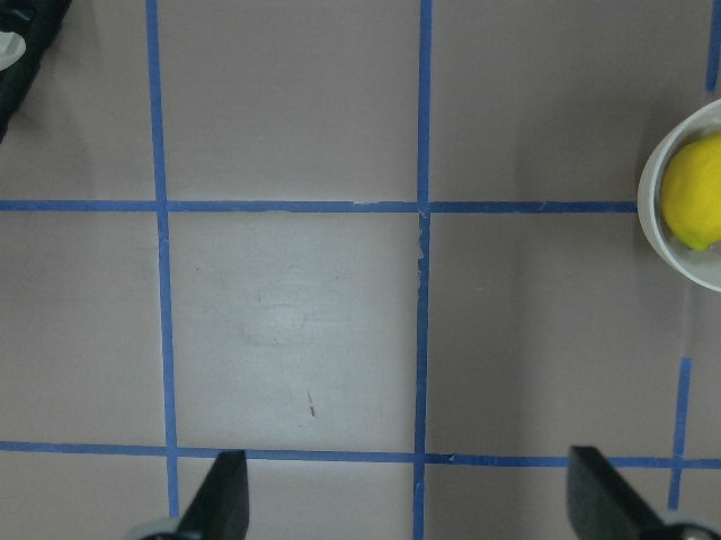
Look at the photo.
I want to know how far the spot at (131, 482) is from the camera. Approx. 0.516 meters
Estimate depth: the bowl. Approx. 0.402 meters
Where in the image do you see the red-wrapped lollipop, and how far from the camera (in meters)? The camera can't see the red-wrapped lollipop from here.
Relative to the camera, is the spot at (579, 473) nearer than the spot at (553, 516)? Yes
